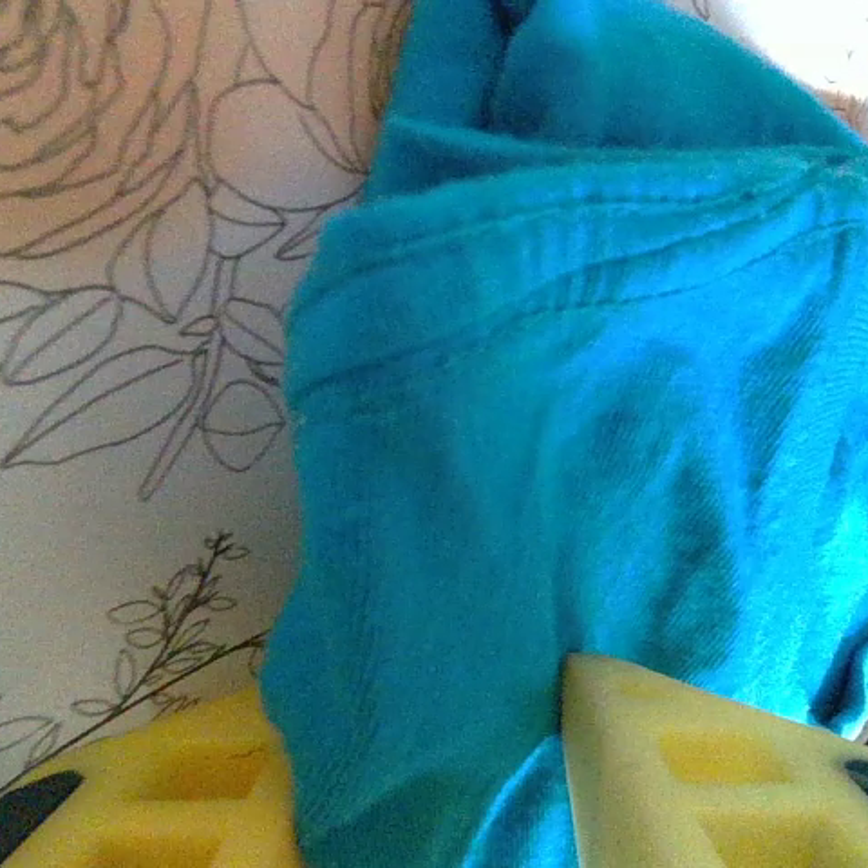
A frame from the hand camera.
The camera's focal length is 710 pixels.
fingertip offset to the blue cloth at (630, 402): Right 2.0 cm, up 3.8 cm, forward 1.0 cm
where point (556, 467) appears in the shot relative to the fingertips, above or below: Above
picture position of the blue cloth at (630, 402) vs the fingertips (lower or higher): Higher
